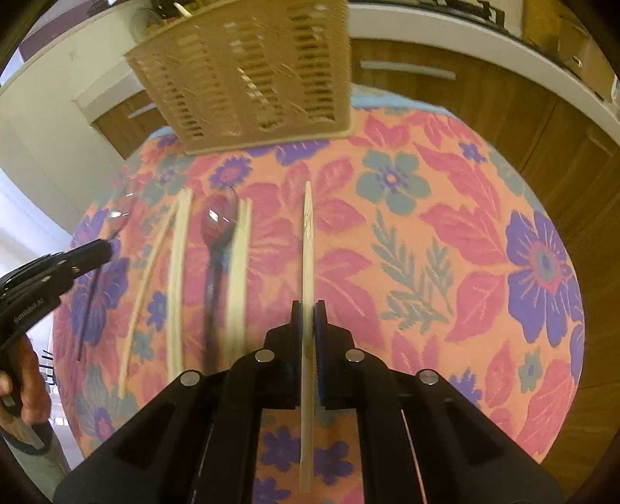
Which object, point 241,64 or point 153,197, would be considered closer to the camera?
point 241,64

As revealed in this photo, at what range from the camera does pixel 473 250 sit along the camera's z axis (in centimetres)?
13.9

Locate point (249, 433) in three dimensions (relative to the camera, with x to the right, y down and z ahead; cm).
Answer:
(-1.5, 4.5, 4.5)

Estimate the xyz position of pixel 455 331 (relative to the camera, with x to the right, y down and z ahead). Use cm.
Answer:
(9.0, 4.8, 12.1)

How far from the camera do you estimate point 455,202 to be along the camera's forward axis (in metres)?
0.157

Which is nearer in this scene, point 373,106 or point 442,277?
point 442,277

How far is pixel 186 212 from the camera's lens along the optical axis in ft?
0.608

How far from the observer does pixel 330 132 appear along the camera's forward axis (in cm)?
19.9

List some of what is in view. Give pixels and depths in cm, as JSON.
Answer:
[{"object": "floral tablecloth", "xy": [446, 240], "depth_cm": 14.6}, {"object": "bamboo chopstick", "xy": [308, 233], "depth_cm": 16.0}]

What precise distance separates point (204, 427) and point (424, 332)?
0.405 feet

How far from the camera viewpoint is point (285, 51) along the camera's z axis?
0.404ft

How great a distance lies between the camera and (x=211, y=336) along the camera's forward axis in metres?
0.140

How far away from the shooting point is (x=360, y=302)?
13.8 centimetres

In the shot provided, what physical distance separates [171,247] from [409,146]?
8.87 inches

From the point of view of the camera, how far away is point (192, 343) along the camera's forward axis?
0.459ft

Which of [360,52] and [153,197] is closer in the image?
[153,197]

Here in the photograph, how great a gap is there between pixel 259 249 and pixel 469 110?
401 mm

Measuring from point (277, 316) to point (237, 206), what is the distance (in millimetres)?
93
